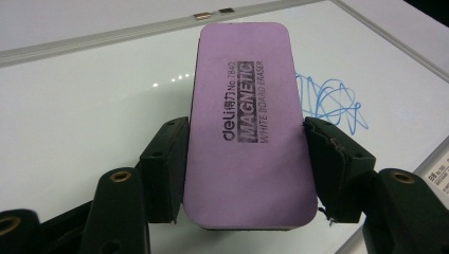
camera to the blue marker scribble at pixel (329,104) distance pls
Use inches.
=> 8.5 in, roughly.
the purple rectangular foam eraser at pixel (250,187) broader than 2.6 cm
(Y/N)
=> Y
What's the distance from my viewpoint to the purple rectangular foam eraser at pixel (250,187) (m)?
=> 0.086 m or so.
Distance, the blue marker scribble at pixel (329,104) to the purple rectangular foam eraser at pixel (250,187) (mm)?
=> I'd say 163 mm.
